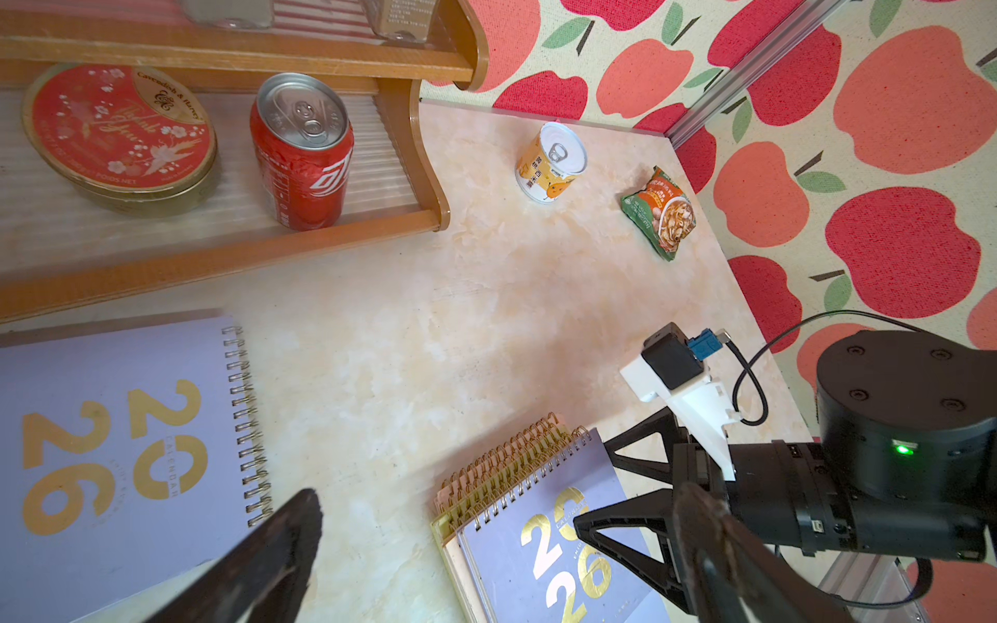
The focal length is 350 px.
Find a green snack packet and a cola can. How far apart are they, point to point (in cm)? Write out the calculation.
Green snack packet: at (659, 206), depth ≈ 55.3 cm
Cola can: at (299, 120), depth ≈ 22.8 cm
Difference in the image plane ≈ 39.3 cm
Depth difference = 55.3 - 22.8 = 32.5 cm
Distance = √(difference in the image plane² + depth difference²) = √(39.3² + 32.5²) = 51.0 cm
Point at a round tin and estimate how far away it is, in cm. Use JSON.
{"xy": [119, 128], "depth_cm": 24.3}
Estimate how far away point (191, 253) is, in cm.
25.7
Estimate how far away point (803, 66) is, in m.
0.579
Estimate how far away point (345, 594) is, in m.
0.249
